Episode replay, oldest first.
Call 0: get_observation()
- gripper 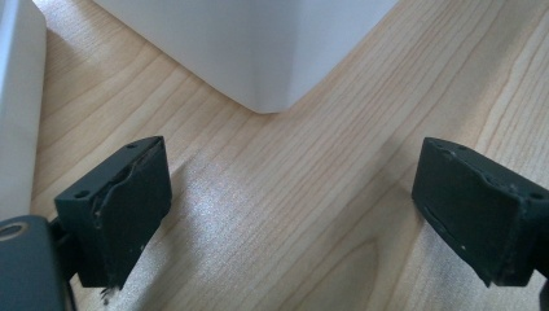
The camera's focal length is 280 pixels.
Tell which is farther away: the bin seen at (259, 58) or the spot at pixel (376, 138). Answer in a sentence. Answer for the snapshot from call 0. The spot at pixel (376, 138) is farther.
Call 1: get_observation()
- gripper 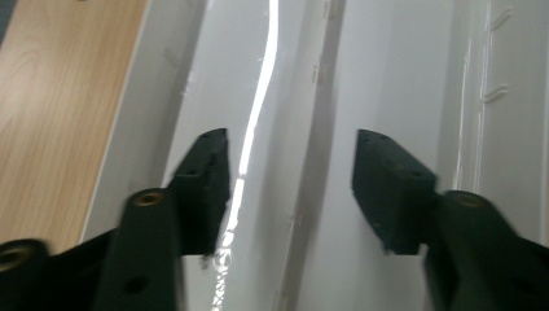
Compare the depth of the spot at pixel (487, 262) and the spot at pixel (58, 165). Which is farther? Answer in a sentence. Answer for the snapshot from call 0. The spot at pixel (58, 165) sits farther back.
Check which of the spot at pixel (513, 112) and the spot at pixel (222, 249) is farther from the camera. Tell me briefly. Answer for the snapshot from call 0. Probably the spot at pixel (513, 112).
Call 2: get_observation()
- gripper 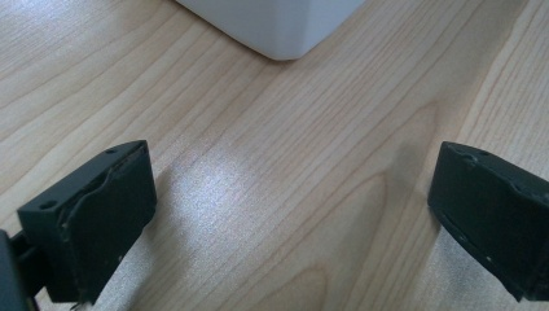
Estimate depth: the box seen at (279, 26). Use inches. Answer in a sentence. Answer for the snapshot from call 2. I'd estimate 3.8 inches.
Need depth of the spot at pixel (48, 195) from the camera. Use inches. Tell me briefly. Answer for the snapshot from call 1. Looks like 11.0 inches.
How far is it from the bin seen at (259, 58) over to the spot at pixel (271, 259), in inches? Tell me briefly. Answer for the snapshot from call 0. About 2.5 inches.
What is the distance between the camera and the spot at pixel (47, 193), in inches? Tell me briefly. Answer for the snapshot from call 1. Close to 11.0 inches.
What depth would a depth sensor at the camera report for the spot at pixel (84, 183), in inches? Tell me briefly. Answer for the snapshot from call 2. 2.3 inches or so.
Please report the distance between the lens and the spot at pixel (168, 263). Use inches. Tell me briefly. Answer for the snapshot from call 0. Estimated at 3.6 inches.
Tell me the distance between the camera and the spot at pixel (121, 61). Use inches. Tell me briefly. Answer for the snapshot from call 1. Maybe 11.7 inches.
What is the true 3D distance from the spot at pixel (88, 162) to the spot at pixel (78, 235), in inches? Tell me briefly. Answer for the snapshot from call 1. Estimated: 2.8 inches.
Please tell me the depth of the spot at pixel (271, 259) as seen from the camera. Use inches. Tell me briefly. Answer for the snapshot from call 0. Around 3.6 inches.
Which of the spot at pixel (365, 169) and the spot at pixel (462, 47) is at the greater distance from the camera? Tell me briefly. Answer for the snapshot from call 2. the spot at pixel (462, 47)
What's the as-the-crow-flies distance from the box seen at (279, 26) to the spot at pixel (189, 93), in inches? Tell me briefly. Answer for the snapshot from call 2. Estimated: 1.8 inches.
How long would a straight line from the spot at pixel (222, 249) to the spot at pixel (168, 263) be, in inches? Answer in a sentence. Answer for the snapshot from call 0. I get 0.7 inches.
